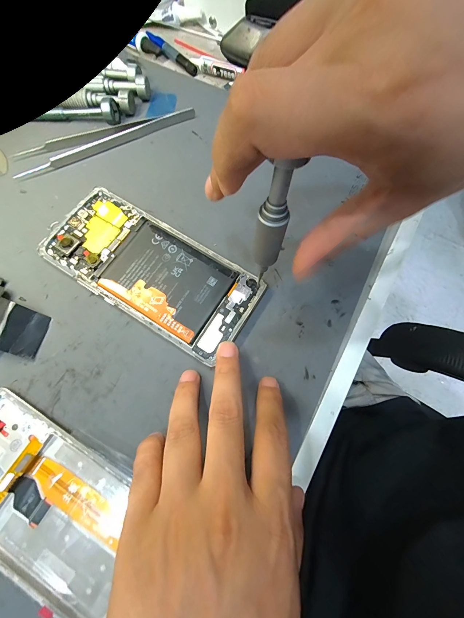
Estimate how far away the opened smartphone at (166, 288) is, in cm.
19.6
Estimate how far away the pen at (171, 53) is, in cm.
26.6
